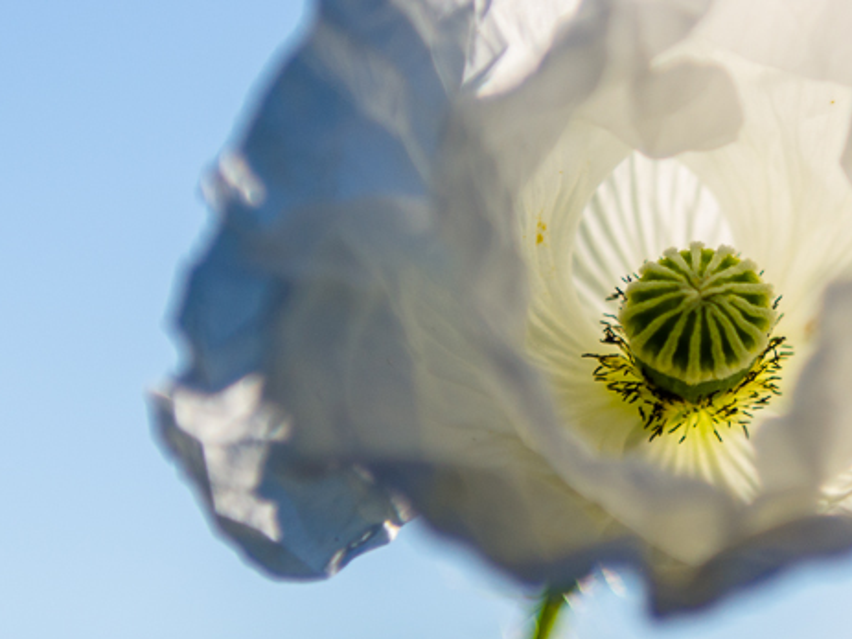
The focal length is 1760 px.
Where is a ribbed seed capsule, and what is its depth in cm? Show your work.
Pixel: (698, 319)
Edge pixels: (637, 363), (759, 273)
Apparent size = sqrt((759 - 637)^2 + (363 - 273)^2) = 152 px
Physical size: about 1.2 cm
Depth = focal length * physical size / apparent size = 1760 * 1.2 / 152 = 13.9 cm
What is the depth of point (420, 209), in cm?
11.5
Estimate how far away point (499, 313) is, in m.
0.112
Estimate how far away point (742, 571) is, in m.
0.109
